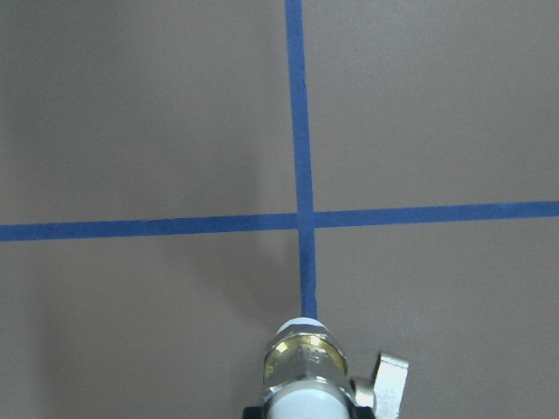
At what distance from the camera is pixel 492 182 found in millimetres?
252

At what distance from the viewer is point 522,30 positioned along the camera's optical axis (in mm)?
245

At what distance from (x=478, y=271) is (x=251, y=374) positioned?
0.157 meters

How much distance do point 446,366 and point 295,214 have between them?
0.453 ft

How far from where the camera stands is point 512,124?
24.9 cm

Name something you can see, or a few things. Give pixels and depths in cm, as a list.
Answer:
- valve [301, 367]: 16.9 cm

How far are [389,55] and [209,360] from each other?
0.220 m

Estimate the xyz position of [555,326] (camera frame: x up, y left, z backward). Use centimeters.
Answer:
(-7.4, -17.7, -25.9)

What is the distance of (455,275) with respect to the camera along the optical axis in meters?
0.256

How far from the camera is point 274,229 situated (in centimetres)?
25.1

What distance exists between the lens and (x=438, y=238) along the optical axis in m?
0.254

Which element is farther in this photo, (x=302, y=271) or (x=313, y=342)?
(x=302, y=271)

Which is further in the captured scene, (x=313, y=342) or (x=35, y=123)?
(x=35, y=123)

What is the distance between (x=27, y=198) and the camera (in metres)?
0.247

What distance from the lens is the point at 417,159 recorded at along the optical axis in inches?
9.84

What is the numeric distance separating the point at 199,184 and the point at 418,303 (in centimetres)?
15.6

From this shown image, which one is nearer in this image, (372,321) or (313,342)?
(313,342)

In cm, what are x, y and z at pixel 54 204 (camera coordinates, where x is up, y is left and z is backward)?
(0.4, 13.8, -24.8)
